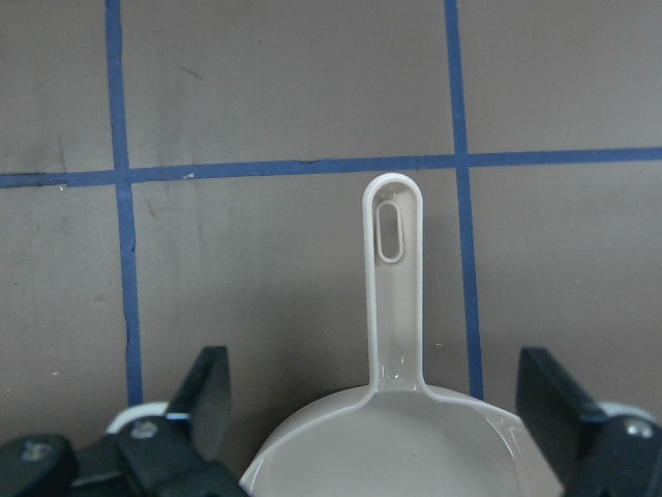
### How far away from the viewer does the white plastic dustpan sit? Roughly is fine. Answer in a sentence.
The picture puts the white plastic dustpan at a depth of 33 centimeters.

